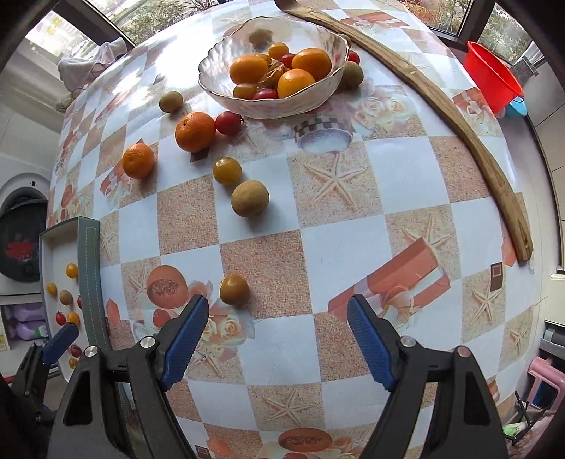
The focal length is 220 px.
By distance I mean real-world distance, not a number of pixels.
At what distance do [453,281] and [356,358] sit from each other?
0.334 ft

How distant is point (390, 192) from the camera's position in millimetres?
147

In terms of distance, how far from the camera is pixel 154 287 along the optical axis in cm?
18.2

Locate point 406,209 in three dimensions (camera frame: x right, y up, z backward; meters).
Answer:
(0.099, 0.024, -0.144)

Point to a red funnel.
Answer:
[493,75]

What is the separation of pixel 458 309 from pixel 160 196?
0.291 m

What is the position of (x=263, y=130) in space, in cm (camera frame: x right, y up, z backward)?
(-1.2, 9.5, -17.1)

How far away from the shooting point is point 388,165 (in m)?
0.148

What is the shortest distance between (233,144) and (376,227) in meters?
0.137

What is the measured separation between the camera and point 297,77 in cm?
13.2

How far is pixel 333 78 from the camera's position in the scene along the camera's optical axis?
116mm

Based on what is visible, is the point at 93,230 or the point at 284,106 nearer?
the point at 284,106

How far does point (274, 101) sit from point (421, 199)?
0.434 feet

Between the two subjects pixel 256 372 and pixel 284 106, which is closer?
pixel 284 106

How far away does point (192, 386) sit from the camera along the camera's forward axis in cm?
16.9

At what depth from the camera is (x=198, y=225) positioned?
6.93 inches

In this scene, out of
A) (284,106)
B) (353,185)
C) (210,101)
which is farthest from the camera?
(210,101)

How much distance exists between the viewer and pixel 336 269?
15.2cm
